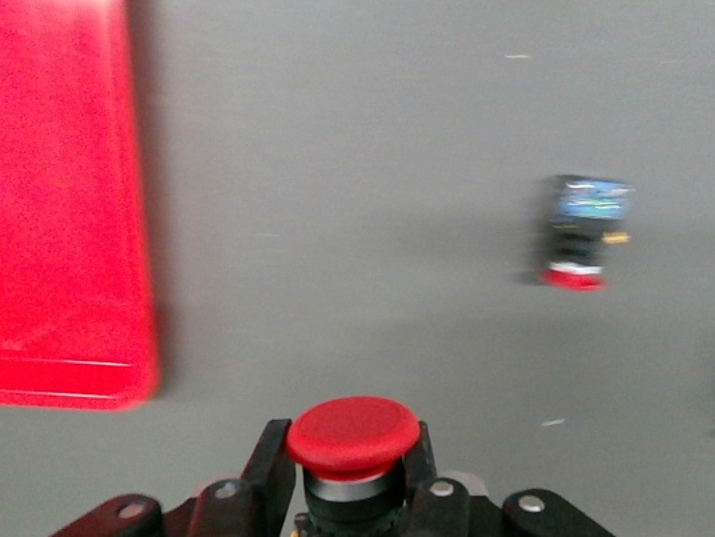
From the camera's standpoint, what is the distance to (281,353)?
1.352ft

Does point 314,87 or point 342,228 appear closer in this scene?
point 314,87

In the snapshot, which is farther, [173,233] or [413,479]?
[173,233]

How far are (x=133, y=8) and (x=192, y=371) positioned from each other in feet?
0.856

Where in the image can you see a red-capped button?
(352,435)

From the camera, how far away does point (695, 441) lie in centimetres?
42.9

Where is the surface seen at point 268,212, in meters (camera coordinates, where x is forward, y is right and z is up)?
(0.373, -0.063, 0.040)

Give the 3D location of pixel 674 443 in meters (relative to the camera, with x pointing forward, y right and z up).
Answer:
(0.430, 0.275, -0.152)

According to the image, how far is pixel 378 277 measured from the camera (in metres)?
0.388

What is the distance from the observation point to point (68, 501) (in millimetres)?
470

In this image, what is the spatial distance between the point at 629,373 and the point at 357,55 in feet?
1.062

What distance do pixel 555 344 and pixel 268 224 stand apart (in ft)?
0.793

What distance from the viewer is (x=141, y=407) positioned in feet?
1.419

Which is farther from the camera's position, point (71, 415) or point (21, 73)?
point (71, 415)

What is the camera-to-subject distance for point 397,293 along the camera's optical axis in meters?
0.392

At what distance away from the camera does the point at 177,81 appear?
0.344m

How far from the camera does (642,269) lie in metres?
0.379

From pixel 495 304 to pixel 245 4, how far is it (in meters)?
0.269
